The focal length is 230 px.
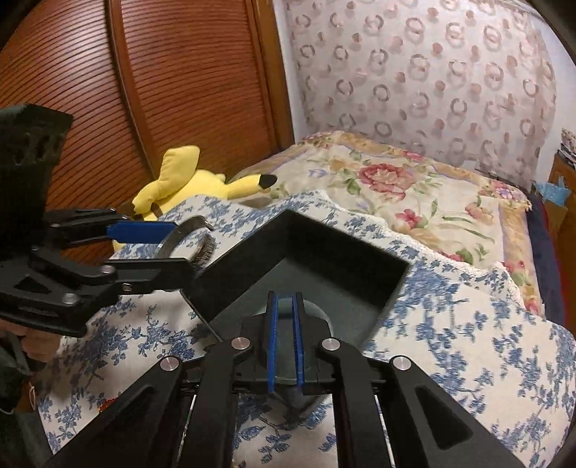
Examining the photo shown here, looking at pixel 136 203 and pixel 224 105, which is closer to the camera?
pixel 136 203

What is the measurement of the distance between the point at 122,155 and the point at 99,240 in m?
0.745

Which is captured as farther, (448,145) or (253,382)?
(448,145)

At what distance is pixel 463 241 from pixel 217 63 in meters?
1.184

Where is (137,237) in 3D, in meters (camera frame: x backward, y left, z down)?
(-0.150, 0.116, 0.001)

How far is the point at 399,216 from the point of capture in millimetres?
701

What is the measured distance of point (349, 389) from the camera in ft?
0.181

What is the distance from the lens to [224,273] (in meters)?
0.190

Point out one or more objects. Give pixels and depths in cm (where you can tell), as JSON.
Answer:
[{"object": "box", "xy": [345, 260], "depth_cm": 19.4}, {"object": "bracelet", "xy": [182, 234]}]

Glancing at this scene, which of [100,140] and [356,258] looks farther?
[100,140]

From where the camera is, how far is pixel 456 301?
6.68 inches

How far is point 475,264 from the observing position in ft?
1.624

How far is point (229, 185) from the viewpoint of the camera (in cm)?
65.9

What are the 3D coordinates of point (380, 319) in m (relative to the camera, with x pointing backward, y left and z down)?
(-0.125, -0.057, 0.051)

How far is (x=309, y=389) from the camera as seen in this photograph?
0.065 m

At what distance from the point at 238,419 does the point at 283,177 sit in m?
0.880

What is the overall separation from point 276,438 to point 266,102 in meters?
1.320

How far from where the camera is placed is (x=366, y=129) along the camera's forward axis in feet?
5.817
